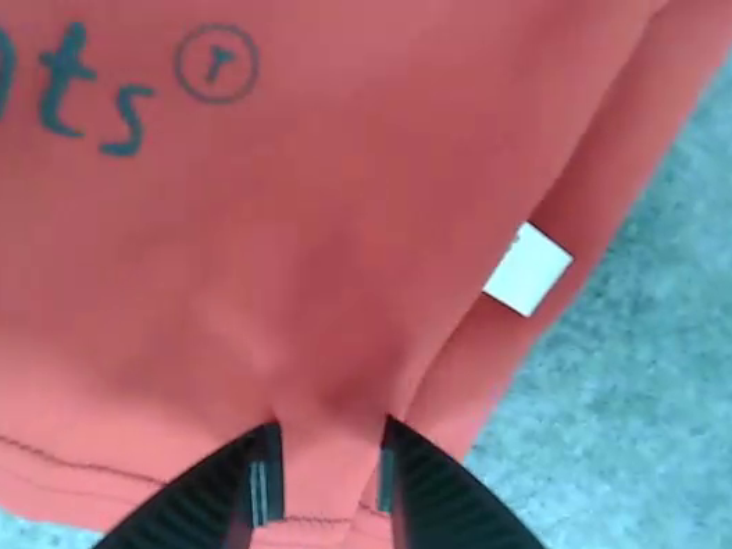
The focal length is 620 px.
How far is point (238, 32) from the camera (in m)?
0.098
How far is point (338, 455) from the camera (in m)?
0.133
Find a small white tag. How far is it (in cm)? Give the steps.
Location: (534, 263)
Endpoints: (504, 302), (549, 239)
Size in pixels = sqrt((549 - 504)**2 + (302 - 239)**2) = 77 px
Actual size ~ 1.5 cm
Distance from the camera = focal length * actual size / size in pixels = 620 * 1.5 / 77 = 12.1 cm
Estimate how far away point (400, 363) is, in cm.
12.5
